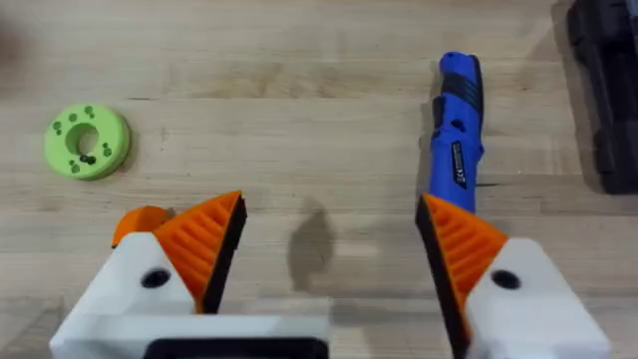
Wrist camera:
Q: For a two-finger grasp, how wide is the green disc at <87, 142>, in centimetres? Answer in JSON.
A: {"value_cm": 9.3}
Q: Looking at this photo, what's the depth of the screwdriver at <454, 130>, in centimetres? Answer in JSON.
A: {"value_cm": 38.3}
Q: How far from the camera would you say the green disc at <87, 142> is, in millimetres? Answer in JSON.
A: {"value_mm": 426}
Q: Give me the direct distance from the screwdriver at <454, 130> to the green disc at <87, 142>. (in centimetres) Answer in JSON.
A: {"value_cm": 41.6}
